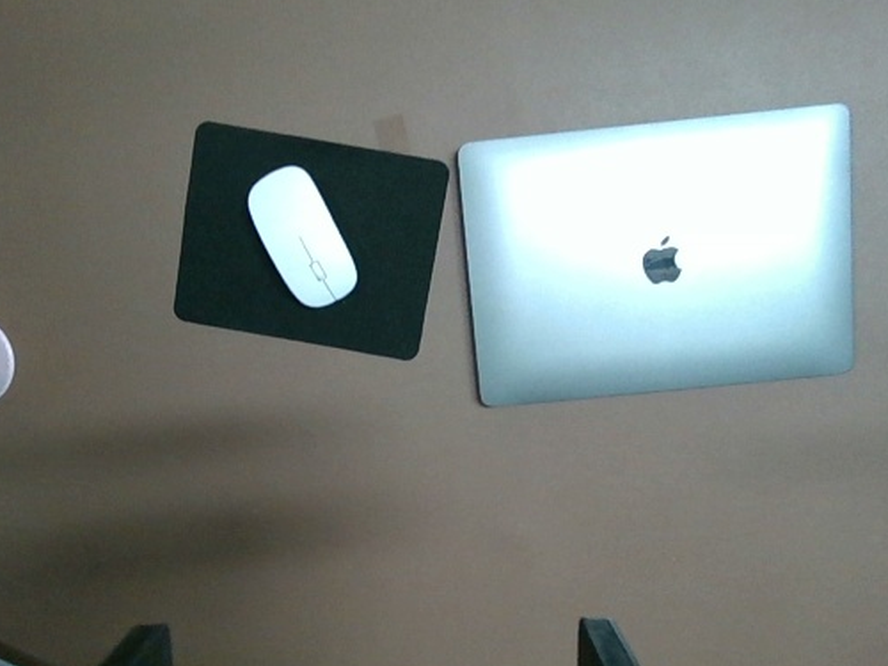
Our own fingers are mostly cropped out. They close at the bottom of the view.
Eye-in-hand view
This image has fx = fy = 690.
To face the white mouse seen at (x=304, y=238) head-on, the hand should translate 82 mm to the left and 136 mm up.
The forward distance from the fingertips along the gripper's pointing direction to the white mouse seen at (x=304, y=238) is 382 mm.
